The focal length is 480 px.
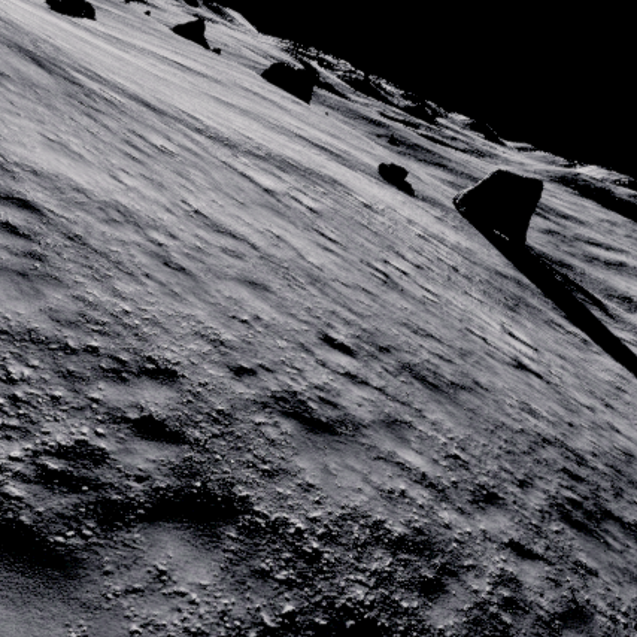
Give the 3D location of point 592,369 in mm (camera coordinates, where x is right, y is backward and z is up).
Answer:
(13020, -21006, -2402)

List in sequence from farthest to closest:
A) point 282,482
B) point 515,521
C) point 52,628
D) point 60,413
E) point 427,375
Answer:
point 427,375 → point 515,521 → point 282,482 → point 60,413 → point 52,628

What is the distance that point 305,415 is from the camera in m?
7.47

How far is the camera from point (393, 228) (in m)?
23.2

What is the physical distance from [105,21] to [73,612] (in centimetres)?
9943

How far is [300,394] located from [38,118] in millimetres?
9128

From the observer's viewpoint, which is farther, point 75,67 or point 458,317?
point 75,67

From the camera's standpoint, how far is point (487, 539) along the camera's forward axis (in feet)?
22.9

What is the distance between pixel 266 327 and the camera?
9138 mm

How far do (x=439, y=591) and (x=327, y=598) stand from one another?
169 centimetres

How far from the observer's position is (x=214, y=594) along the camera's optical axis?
456 centimetres

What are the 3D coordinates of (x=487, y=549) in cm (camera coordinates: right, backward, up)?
(260, -678, -357)

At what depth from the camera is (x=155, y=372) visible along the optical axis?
266 inches

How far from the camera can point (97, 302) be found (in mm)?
7430

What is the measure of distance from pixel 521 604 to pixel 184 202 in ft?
35.9

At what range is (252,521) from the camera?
5.44 metres

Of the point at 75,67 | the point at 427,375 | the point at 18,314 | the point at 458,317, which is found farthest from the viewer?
the point at 75,67

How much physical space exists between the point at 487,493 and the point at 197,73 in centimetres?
5281

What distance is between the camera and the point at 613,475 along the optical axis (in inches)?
453

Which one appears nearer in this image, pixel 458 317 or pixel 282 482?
pixel 282 482

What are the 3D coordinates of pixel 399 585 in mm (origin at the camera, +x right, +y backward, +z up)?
(1001, -5536, -3315)

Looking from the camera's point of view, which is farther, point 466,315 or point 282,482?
point 466,315

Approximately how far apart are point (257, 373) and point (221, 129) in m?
18.8
